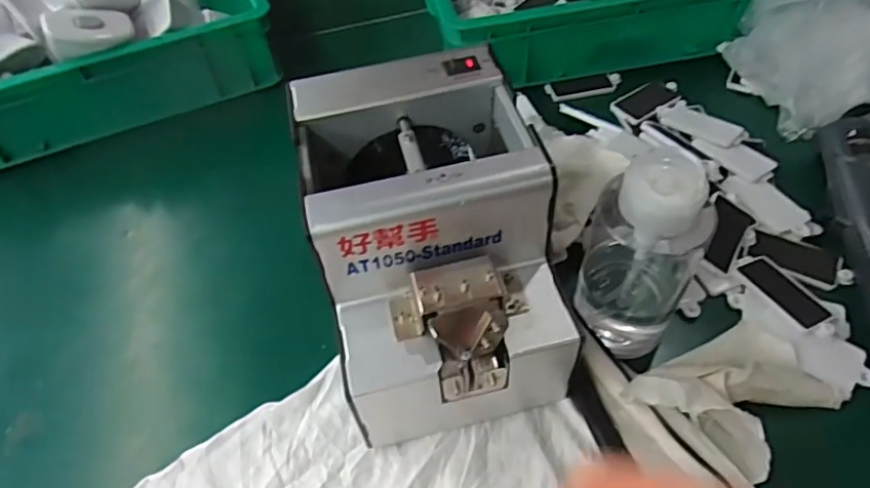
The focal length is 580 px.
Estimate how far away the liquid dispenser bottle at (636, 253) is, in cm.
33.5
